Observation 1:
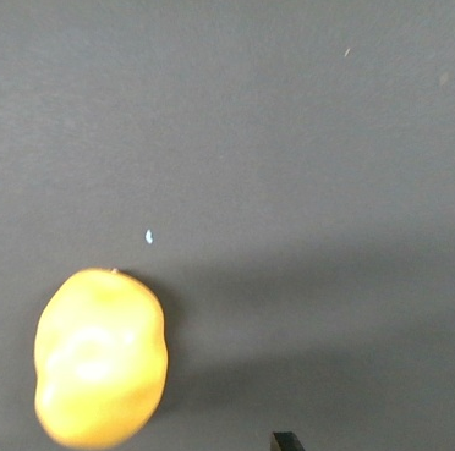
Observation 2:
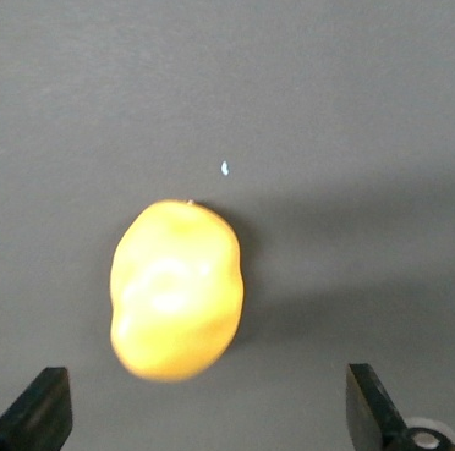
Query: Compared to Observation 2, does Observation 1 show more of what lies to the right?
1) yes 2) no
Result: 1)
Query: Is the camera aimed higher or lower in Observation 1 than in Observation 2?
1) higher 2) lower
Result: 1)
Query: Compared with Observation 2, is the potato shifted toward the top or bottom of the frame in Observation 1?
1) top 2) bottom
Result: 2)
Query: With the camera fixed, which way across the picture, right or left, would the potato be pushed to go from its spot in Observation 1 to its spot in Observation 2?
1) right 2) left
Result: 1)
